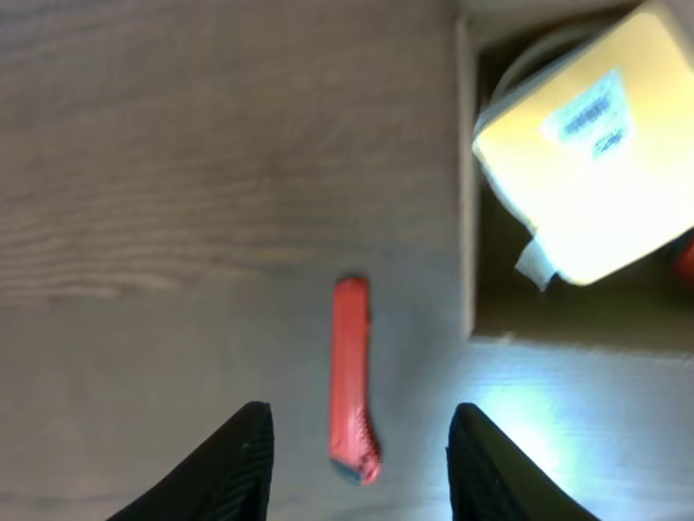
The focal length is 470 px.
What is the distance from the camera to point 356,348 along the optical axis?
0.327 metres

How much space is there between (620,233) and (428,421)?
0.657 ft

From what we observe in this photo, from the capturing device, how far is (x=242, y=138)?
1.088 ft

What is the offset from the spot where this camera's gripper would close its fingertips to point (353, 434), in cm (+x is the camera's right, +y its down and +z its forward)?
(0.4, 9.0, 23.8)

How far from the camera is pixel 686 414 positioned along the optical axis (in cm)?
27.8

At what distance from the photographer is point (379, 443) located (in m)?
0.344

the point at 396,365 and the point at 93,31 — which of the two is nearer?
the point at 396,365

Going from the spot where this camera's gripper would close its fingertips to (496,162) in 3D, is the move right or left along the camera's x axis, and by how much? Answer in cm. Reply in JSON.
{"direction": "right", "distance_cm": 6.0}

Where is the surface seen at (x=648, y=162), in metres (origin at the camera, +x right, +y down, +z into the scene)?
(0.114, -0.037, 0.174)

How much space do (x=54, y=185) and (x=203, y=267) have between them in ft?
0.492

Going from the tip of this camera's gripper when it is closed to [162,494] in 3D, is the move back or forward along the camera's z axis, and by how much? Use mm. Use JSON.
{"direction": "back", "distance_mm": 36}

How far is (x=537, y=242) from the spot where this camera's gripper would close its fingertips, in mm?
141

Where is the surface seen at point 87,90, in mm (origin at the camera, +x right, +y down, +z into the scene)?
(-200, -131, 363)

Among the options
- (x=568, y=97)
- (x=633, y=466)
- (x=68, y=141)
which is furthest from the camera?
(x=68, y=141)

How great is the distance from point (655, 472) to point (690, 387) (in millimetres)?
61

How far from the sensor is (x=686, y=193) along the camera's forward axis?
0.172 m

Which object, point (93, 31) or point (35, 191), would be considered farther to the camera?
point (35, 191)

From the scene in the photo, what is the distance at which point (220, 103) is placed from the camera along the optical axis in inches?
13.08

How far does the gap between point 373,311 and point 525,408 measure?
4.70 inches

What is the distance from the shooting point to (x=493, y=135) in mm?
189

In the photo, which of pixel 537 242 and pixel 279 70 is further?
pixel 279 70

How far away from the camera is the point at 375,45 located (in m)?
0.293

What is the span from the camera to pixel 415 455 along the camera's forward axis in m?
0.337

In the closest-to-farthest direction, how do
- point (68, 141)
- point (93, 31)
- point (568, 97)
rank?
point (568, 97)
point (93, 31)
point (68, 141)

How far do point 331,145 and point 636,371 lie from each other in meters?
0.239

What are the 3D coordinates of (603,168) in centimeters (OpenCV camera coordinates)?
(10.0, -3.6, 17.9)

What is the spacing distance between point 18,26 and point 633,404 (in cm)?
52.4
